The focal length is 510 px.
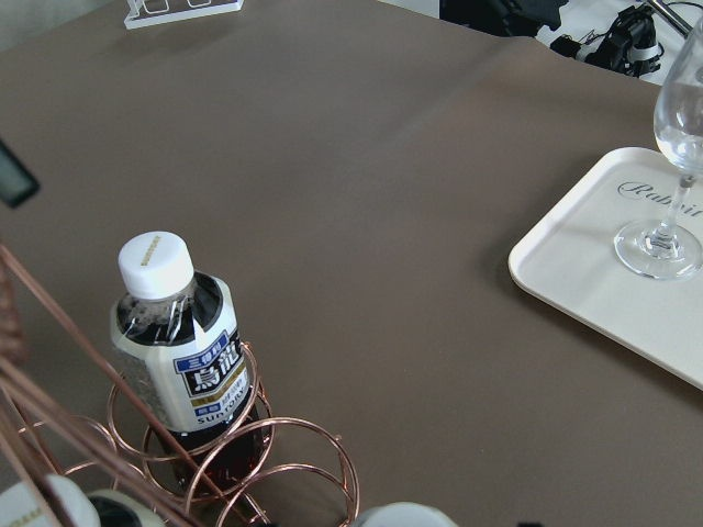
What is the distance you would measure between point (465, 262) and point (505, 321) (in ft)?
0.233

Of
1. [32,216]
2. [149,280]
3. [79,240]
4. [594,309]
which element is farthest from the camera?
[32,216]

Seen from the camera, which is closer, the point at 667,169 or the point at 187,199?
the point at 667,169

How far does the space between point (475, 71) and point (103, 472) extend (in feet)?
2.012

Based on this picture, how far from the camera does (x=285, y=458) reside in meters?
0.376

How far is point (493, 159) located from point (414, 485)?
0.353m

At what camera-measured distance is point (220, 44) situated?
2.795 feet

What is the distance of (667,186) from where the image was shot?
48.9 cm

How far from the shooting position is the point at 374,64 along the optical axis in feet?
2.387

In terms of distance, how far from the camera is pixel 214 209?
57.4 centimetres

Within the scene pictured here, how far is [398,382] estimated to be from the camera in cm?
40.1

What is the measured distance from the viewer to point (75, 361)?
46.4 centimetres

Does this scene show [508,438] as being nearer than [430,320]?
Yes

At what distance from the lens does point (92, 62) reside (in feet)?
2.911

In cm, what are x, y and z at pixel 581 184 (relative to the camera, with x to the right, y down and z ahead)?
(22.3, -7.5, 49.6)

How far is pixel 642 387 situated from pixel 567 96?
37.8 cm

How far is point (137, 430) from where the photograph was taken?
0.408 metres

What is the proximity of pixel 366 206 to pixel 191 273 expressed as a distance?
1.073ft

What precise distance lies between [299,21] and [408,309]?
62.7cm

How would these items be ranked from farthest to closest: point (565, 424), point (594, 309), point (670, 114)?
point (594, 309) → point (565, 424) → point (670, 114)

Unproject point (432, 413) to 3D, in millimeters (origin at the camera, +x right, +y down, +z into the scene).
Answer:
(59, 114, 380)

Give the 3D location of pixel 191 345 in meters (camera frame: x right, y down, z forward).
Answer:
(-0.073, 0.038, 0.230)

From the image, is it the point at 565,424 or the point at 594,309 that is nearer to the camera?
the point at 565,424
